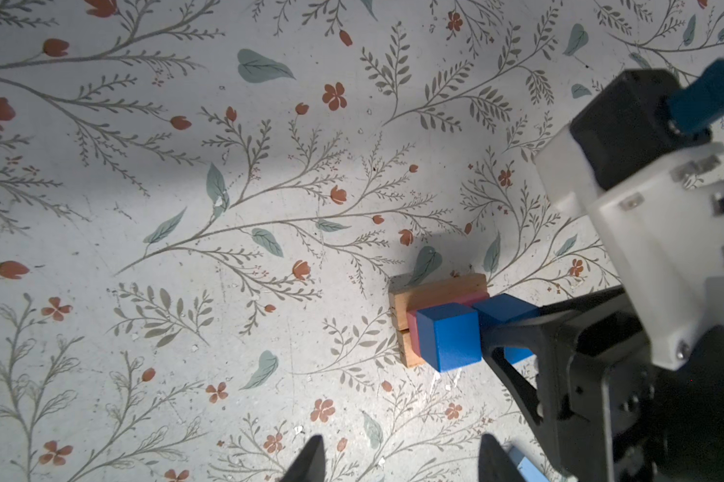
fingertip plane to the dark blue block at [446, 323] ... 10 centimeters
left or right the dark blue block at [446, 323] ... right
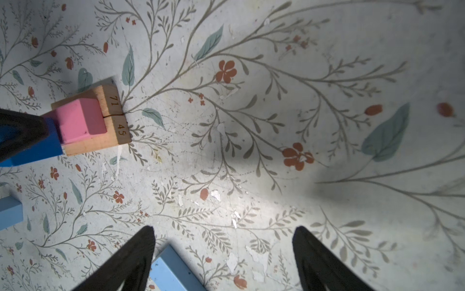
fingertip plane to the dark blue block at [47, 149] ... 6 centimeters
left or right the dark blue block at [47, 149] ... left
